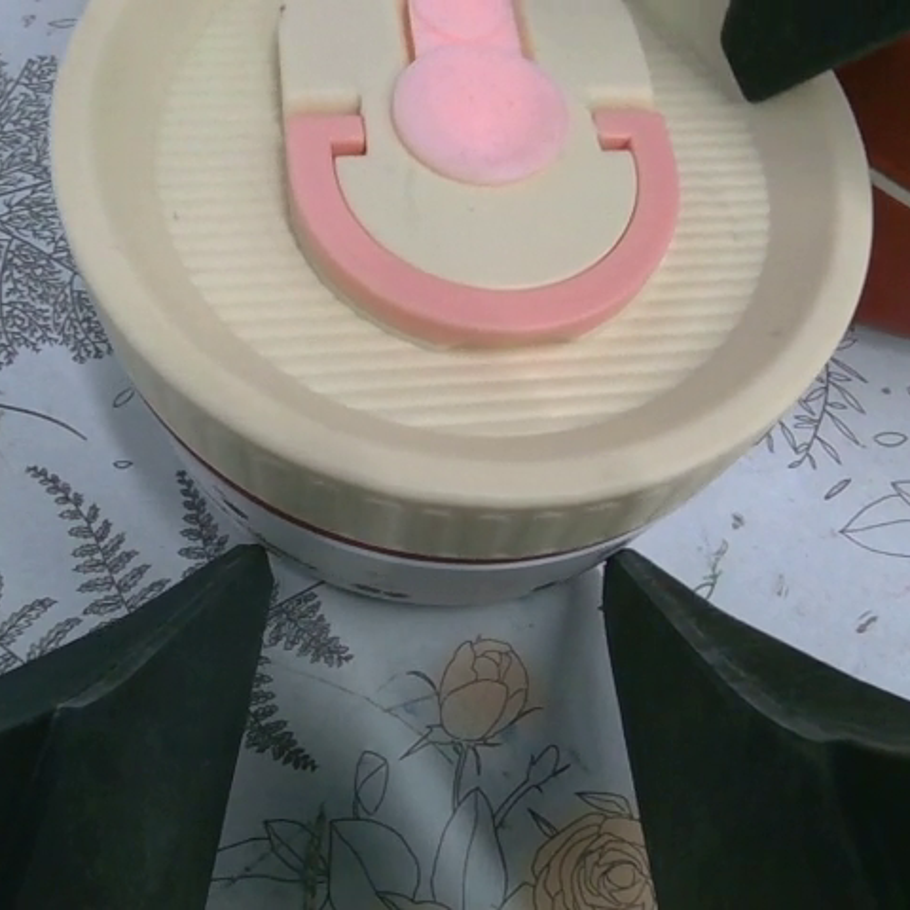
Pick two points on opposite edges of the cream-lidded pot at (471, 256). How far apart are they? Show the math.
True span ≈ 9.7 cm
Opposite edges: (95, 302), (855, 302)
Span in pixels = 855 - 95 = 760 px
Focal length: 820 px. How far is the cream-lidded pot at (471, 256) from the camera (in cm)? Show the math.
Depth = focal length · true span / span in pixels = 820 · 9.7 / 760 = 10.5 cm
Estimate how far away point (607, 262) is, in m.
0.108
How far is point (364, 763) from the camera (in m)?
0.141
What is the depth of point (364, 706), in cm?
14.5
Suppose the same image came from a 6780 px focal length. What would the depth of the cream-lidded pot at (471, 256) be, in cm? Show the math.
Depth = focal length · true span / span in pixels = 6780 · 9.7 / 760 = 86.5 cm
